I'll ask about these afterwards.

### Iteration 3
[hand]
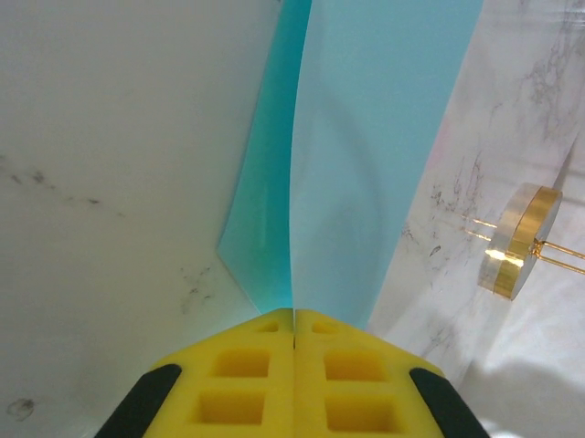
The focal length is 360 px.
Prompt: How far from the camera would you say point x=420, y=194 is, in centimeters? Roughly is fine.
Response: 17 cm.

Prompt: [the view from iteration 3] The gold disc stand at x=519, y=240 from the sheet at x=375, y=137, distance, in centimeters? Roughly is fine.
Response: Close to 38 cm.


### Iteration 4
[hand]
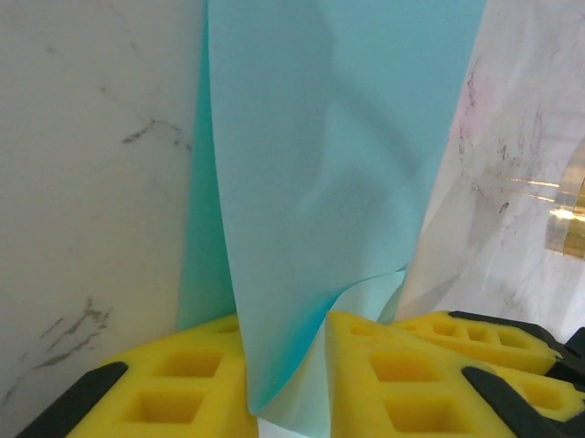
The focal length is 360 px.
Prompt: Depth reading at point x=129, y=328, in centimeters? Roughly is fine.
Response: About 7 cm.


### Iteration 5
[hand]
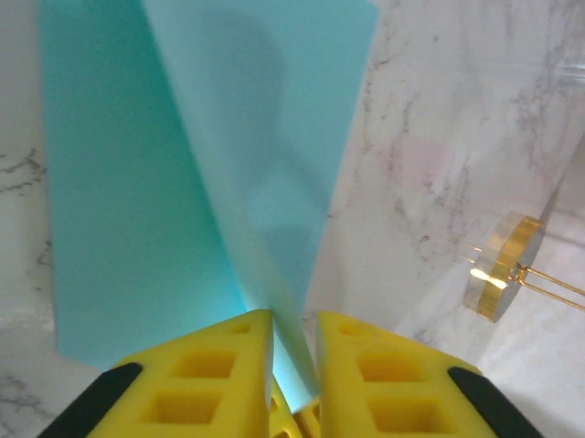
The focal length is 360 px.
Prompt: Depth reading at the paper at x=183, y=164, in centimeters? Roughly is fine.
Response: 10 cm.

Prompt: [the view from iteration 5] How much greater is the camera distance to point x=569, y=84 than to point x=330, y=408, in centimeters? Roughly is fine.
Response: Around 30 cm, I think.

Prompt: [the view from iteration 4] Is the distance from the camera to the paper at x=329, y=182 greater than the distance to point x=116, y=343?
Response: Yes

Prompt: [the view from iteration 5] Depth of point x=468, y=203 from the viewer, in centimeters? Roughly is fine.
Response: Estimated at 28 cm.

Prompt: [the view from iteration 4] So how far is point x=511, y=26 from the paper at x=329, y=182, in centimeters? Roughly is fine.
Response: Just about 12 cm.

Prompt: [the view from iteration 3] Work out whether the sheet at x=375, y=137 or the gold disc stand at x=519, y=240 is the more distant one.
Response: It would be the gold disc stand.

